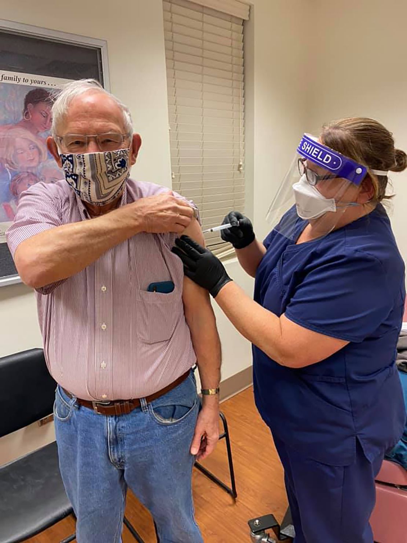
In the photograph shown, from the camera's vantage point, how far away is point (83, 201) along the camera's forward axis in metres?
1.01

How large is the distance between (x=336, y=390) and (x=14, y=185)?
1409 mm

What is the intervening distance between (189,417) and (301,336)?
377mm

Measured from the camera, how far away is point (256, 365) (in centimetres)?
136

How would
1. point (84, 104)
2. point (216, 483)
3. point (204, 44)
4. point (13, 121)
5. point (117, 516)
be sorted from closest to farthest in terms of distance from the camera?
point (84, 104) → point (117, 516) → point (13, 121) → point (216, 483) → point (204, 44)

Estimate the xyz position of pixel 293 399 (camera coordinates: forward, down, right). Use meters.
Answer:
(1.21, 0.40, 0.28)

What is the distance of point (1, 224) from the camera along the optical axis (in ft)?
5.12

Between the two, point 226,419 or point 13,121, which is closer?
point 13,121

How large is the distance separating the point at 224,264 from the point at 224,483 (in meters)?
1.30

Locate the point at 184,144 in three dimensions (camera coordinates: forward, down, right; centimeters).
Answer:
(244, -79, -12)

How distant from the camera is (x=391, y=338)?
1.16m

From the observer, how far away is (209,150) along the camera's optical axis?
259cm

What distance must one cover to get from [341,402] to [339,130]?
77cm

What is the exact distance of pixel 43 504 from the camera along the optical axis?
4.32 ft

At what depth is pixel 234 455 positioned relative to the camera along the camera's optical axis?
2236 millimetres

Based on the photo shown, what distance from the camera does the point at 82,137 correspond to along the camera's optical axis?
0.90 meters

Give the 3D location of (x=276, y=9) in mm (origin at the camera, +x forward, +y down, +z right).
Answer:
(2656, -1783, 498)

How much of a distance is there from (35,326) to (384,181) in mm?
1519

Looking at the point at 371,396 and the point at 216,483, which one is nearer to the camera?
the point at 371,396

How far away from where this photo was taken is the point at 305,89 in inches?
121

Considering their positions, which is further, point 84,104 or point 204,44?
point 204,44

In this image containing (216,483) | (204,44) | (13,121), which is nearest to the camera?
(13,121)

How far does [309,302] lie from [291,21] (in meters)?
2.57
